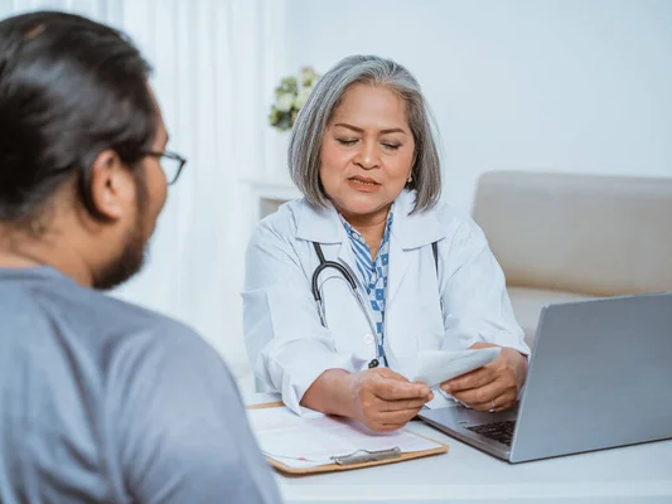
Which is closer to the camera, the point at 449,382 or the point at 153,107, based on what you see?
the point at 153,107

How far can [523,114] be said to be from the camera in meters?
4.26

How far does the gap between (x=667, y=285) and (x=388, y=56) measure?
5.66ft

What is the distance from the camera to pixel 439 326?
192 cm

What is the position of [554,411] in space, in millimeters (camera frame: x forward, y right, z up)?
(1312, 306, -224)

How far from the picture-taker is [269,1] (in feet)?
14.9

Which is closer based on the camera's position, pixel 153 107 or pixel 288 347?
pixel 153 107

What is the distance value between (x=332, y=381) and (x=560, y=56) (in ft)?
9.92

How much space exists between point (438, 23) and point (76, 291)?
3.83 m

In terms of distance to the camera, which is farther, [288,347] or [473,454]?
[288,347]

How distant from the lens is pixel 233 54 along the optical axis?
445 centimetres

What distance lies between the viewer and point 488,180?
3994 mm

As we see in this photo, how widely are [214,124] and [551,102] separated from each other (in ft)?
5.11

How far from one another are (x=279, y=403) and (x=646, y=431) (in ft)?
1.97

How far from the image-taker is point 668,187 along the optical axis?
359cm

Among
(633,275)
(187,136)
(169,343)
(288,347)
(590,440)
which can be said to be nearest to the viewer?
(169,343)

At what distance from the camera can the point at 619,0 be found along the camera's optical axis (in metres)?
4.04

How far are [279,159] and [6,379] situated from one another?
382 centimetres

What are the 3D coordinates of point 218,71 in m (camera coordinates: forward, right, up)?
(4.41, -0.55, 0.85)

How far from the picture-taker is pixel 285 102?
160 inches

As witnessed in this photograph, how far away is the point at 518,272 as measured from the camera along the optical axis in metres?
3.89

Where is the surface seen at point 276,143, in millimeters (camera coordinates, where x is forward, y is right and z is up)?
(4552, -287, 529)

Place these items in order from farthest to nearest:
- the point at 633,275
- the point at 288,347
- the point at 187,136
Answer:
the point at 187,136 > the point at 633,275 > the point at 288,347
